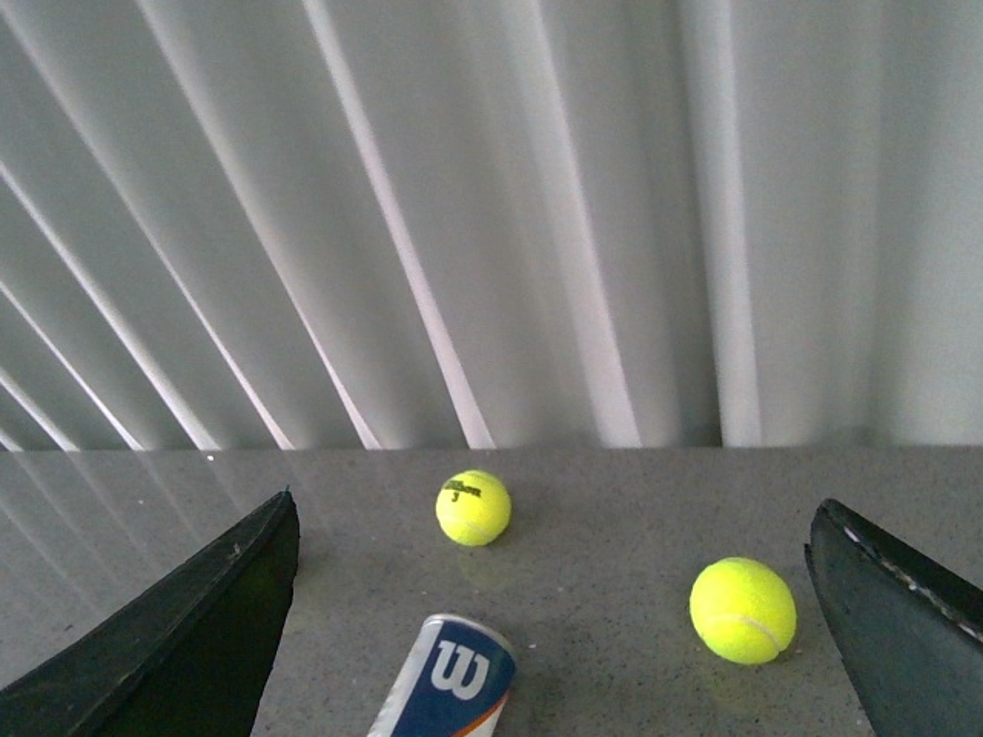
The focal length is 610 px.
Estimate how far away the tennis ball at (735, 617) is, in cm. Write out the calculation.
True size ~ 6.6 cm
Endpoints: (708, 646), (778, 575)
Size in pixels = sqrt((778 - 708)**2 + (646 - 575)**2) = 100 px
Depth = focal length * true size / size in pixels = 610 * 6.6 / 100 = 40.3 cm
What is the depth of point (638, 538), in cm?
53.7
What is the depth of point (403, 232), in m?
0.53
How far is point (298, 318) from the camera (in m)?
0.70
